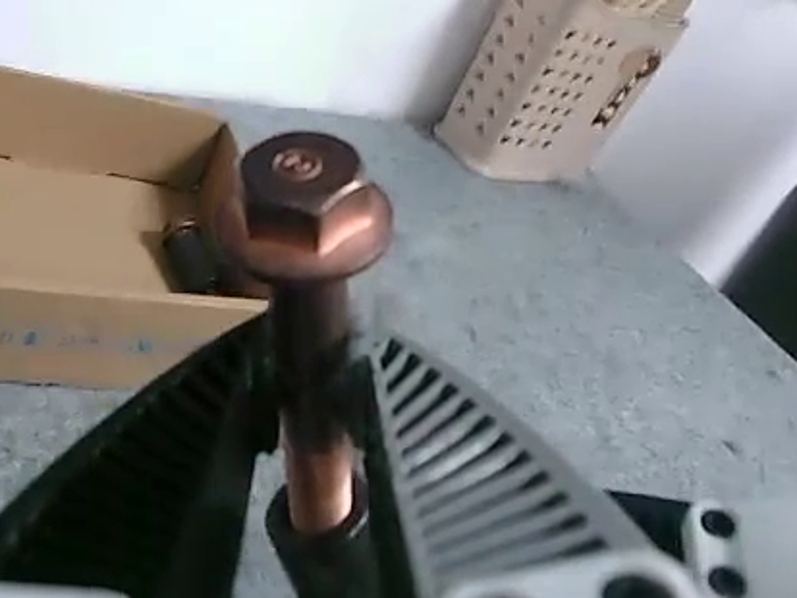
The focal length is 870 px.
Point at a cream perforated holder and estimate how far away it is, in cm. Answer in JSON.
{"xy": [560, 85], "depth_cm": 61.8}
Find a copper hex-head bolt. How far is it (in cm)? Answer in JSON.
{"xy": [313, 191], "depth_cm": 10.1}
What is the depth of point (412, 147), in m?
0.657
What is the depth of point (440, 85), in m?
0.671
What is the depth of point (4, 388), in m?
0.324
